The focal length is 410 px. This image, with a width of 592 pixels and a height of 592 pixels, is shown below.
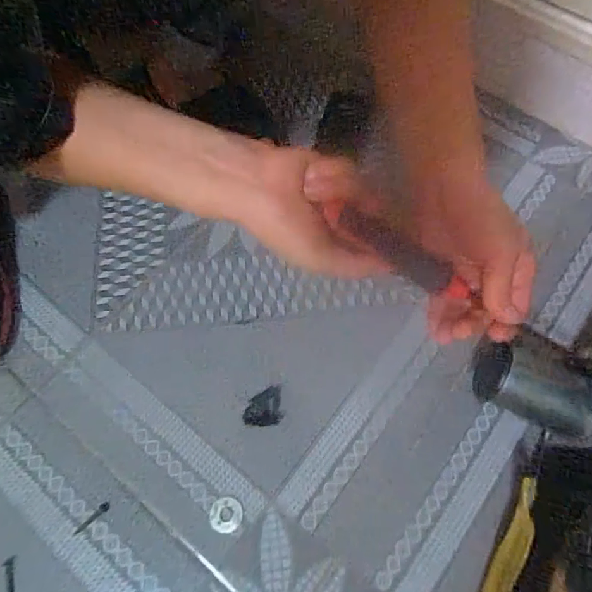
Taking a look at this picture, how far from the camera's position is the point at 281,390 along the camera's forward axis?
389 millimetres

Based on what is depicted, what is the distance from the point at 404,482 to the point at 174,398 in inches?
8.66

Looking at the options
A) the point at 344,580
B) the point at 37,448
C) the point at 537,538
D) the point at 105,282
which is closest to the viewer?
the point at 537,538

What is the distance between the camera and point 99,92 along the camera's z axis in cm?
25.3

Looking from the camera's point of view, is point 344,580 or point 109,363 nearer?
point 344,580

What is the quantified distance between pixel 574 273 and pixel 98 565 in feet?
1.71

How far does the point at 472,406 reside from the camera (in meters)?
0.38

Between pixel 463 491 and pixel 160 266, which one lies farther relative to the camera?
pixel 160 266

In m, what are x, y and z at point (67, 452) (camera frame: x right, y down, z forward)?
(-0.204, 0.140, 0.369)

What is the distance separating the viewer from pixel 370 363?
0.40 metres

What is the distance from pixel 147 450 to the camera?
1.208 feet

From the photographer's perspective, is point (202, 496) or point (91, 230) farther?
point (91, 230)

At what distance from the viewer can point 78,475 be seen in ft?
1.18

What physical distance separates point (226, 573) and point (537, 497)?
0.822ft

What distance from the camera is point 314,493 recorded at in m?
0.35

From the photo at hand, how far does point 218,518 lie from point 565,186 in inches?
19.51

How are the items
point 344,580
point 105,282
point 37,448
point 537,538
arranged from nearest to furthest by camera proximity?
point 537,538 → point 344,580 → point 37,448 → point 105,282

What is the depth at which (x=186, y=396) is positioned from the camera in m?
0.39

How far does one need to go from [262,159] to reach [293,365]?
20.6cm

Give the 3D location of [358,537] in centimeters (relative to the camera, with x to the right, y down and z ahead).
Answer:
(5.2, 20.1, 34.1)

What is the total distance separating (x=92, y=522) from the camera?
0.35 m

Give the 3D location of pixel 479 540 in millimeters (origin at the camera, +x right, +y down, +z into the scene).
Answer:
(149, 200, 334)

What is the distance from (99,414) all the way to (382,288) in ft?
0.97
